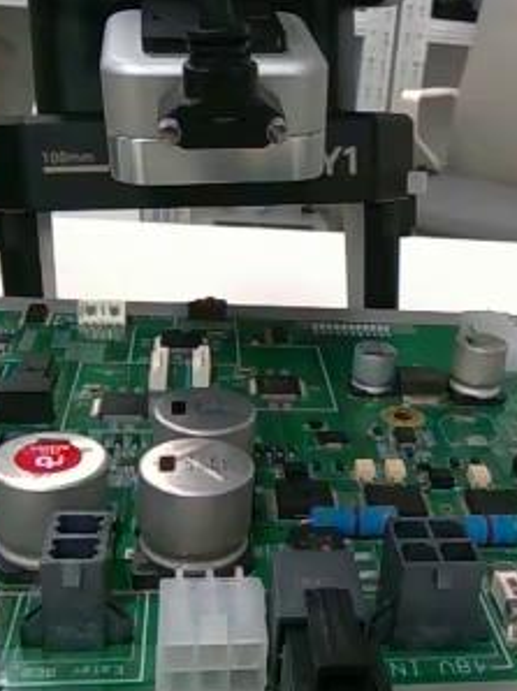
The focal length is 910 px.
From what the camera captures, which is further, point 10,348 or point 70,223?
point 70,223

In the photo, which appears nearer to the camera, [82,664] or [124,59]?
[82,664]

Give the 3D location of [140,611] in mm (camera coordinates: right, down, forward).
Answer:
(-17, 38, 132)

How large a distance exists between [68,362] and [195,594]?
0.106 metres

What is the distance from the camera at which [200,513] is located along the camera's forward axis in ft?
0.447

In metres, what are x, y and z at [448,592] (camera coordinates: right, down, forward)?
(0.026, 0.034, 0.122)

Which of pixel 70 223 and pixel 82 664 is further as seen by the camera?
pixel 70 223

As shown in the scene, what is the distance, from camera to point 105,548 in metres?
0.128

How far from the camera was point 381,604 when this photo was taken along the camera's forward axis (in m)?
0.129

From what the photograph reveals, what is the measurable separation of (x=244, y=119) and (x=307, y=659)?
10.9 cm

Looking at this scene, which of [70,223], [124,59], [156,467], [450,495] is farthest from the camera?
[70,223]

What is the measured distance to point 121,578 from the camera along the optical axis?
13.9 centimetres

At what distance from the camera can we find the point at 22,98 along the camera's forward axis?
108.73 inches

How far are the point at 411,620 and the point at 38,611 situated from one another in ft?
0.169

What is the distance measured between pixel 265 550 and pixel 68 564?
1.38 inches

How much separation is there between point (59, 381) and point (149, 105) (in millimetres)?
65

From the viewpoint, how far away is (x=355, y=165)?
0.251 meters

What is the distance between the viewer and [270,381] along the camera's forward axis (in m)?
0.207

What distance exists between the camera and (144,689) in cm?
11.7

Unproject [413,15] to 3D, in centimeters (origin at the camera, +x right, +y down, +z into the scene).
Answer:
(43.1, -91.7, 250.2)

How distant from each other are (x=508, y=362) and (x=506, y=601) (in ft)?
0.315

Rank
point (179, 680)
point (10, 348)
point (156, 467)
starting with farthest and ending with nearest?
point (10, 348) → point (156, 467) → point (179, 680)

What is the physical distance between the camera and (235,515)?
14.0 centimetres
